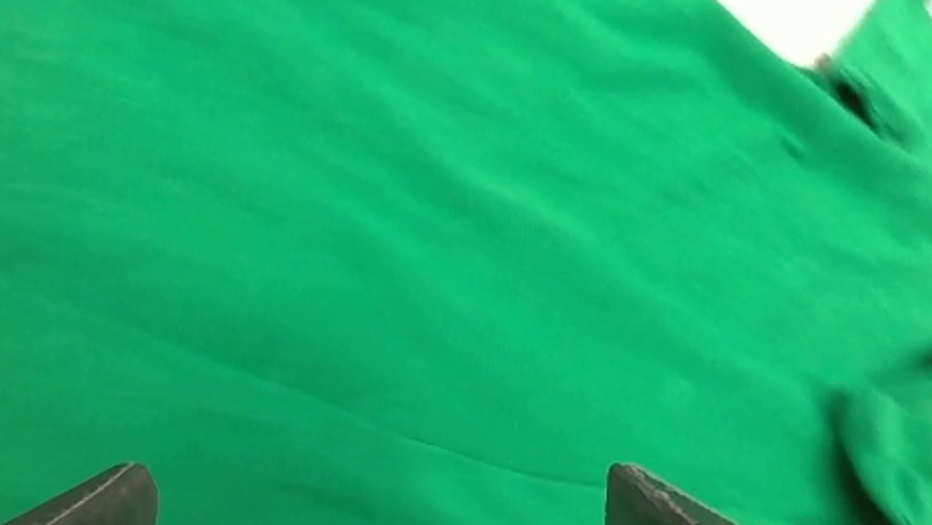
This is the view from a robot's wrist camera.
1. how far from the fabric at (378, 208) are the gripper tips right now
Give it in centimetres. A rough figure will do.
13 cm
